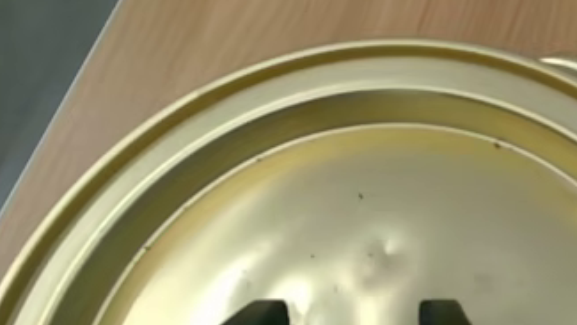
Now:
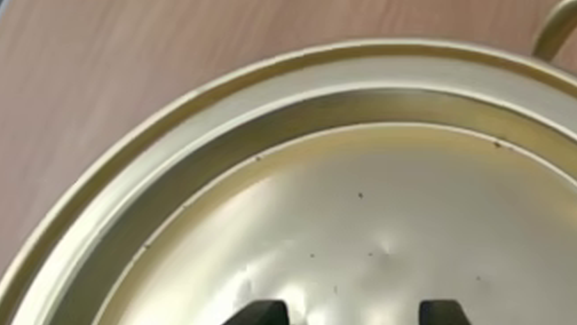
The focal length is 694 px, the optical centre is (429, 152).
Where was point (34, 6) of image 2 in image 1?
[112, 61]
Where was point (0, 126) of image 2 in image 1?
[80, 159]
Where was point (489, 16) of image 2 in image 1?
hidden
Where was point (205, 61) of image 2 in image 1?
hidden
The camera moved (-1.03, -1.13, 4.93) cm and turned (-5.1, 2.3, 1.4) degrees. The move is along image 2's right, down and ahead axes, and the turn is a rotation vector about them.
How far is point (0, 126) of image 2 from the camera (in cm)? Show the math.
Same point in image 1: (80, 159)
Lens distortion: too large to triangulate
Depth by eye ≈ 27.3 cm
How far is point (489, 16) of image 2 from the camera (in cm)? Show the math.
Same point in image 1: hidden, so can't triangulate
Depth by eye ≈ 25.9 cm
